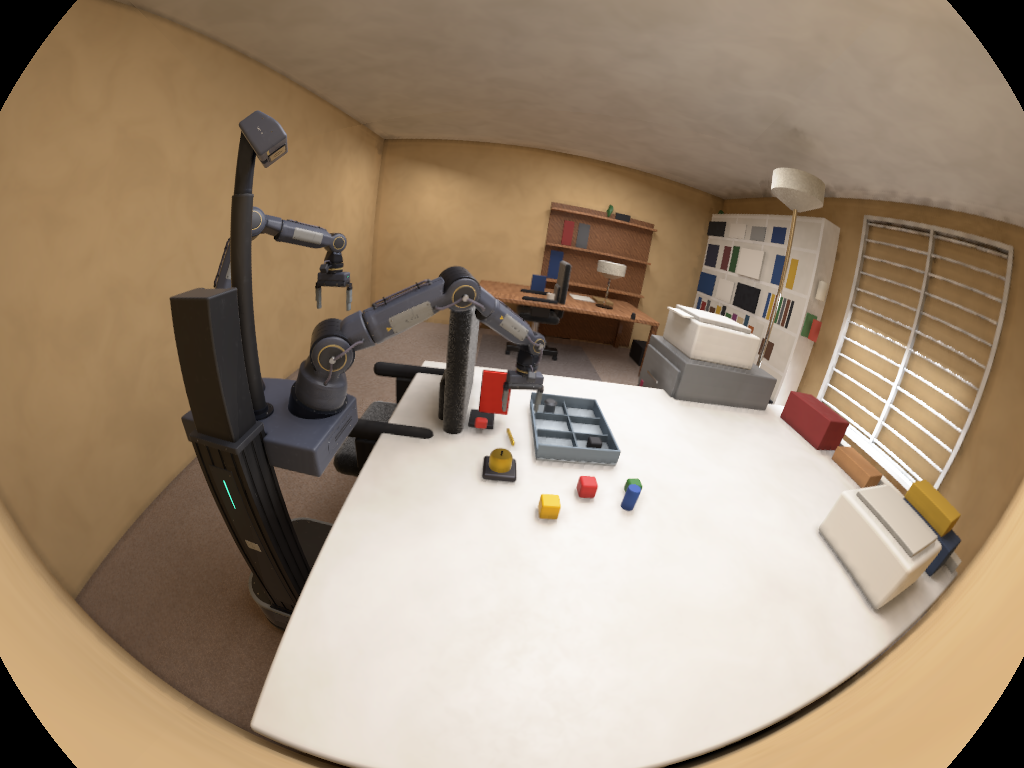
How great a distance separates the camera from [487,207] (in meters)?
4.363

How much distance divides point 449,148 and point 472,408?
430.7cm

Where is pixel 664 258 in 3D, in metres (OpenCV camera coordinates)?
(2.270, -1.868, 4.642)

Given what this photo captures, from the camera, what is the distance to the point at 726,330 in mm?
1596

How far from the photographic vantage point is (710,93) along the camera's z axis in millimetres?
1477

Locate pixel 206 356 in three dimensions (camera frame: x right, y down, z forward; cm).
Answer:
(-58.1, -5.2, 48.6)

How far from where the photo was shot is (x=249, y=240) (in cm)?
56.4

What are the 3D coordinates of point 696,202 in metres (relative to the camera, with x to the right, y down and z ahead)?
(2.771, -2.726, 4.259)

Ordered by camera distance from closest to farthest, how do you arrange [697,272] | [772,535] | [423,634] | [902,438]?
[423,634] → [772,535] → [902,438] → [697,272]

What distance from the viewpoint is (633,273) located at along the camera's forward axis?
4.719 meters

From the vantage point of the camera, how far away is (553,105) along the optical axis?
241.7 centimetres

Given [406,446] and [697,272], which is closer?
[406,446]

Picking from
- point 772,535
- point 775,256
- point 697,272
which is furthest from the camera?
point 697,272

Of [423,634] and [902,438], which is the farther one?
[902,438]

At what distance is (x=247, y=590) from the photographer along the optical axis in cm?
103.1

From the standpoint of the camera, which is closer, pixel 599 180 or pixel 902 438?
pixel 902 438

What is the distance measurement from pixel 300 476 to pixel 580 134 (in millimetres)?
4097

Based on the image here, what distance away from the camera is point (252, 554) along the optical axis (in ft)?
2.303

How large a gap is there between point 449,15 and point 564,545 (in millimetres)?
2460

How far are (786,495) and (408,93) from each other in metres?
3.854

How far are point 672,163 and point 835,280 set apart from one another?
2323 mm

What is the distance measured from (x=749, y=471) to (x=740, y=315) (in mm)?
3244

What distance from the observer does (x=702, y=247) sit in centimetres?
454.6
